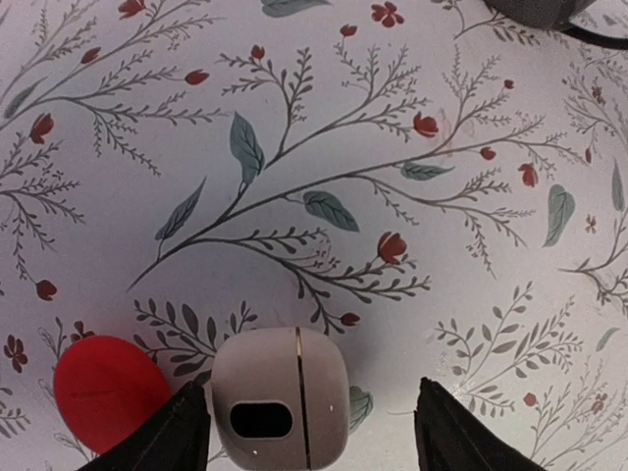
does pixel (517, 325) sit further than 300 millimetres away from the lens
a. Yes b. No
b
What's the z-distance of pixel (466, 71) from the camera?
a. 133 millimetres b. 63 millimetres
a
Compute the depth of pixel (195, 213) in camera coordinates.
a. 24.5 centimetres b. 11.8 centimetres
b
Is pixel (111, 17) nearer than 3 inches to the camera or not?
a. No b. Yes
a
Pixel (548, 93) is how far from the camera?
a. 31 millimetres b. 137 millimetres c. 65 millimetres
b
